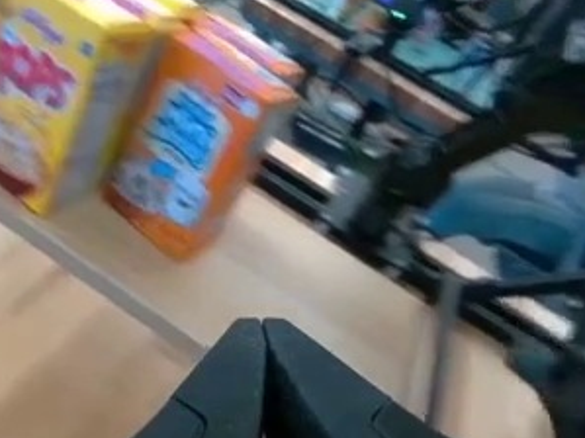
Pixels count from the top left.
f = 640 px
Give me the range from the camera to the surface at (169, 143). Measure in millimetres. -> 376 mm
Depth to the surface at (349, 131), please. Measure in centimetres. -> 321.3 cm
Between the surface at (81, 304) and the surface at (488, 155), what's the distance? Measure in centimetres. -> 45.8 cm
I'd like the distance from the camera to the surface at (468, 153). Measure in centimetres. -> 73.3 cm
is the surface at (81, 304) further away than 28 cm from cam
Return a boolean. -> true
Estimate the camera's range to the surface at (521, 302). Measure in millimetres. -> 943 mm
